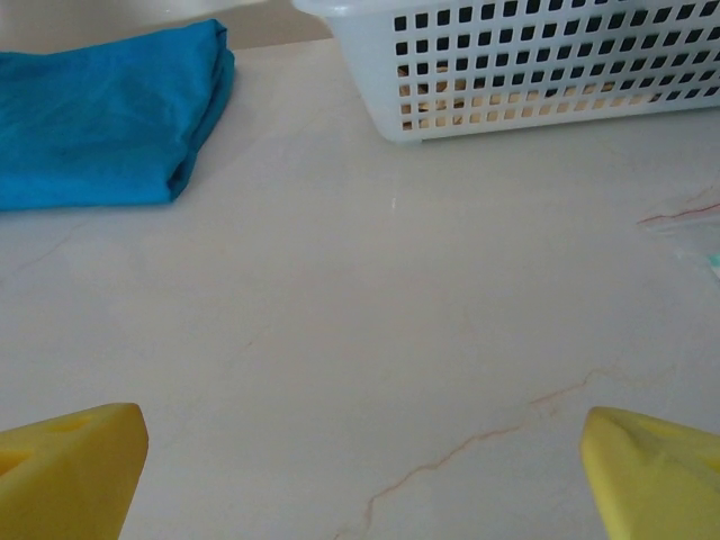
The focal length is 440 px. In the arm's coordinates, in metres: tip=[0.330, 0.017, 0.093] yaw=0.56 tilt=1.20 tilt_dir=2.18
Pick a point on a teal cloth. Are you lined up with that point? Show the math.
Teal cloth: at (106, 124)
Where the gripper would land if it went straight down: (393, 518)
Offset right in the picture ≈ -0.202 m
Offset up in the picture ≈ 0.261 m
Picture right, in the arm's axes = (cos(yaw), sin(yaw)) = (cos(0.56), sin(0.56)) = (0.847, 0.531)
Picture up, in the arm's axes = (-sin(yaw), cos(yaw)) = (-0.531, 0.847)
Move = offset right × picture right + offset up × picture up = -0.202 × (0.847, 0.531) + 0.261 × (-0.531, 0.847) = (-0.310, 0.114) m
Goal = tip + move = (0.330, 0.017) + (-0.310, 0.114) = (0.020, 0.131) m
Distance to move = √((-0.310)² + 0.114²) = 0.330 m
Lined up (within 0.02 m)? 0.330 ≥ 0.02, so no
